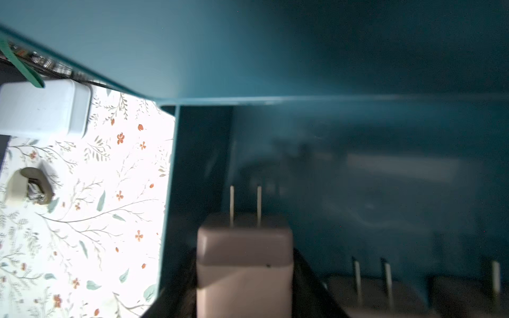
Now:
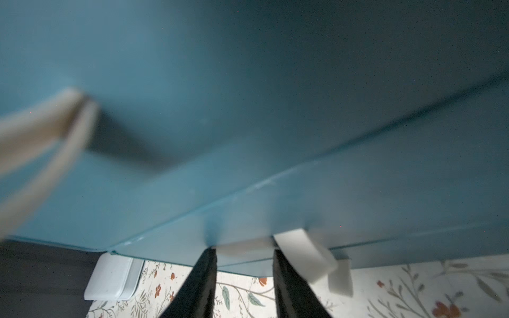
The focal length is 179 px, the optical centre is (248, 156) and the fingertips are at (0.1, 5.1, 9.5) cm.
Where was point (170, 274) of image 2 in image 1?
[137, 125]
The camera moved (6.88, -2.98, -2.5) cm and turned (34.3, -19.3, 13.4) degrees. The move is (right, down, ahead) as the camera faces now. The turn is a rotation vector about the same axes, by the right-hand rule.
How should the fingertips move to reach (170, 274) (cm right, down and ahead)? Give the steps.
Match in image 1: (137, 125)
Lens distortion: small
With the camera's turn undone = (137, 125) rotated by (-34.3, 19.3, -13.4) degrees = (210, 254)
Disparity in x = 210 - 170 = 40 px
Pixels from centre = 210 - 248 = -38 px
Depth = (focal length * move right - pixels from centre * move ahead) / disparity = (179 * 6.88 - (-38) * (-2.5)) / 40 = (1231.52 - 95) / 40 = 1136.52 / 40 = 28.4 cm
Right of the camera ≈ -12.3 cm
Down from the camera ≈ 17.5 cm
From the fingertips = (right, down, depth) - fingertips = (-12.3, 17.5, 28.4) - (0.1, 5.1, 9.5) = (-12.4, 12.4, 18.9) cm
If I closed now, would that point be between the fingertips? no
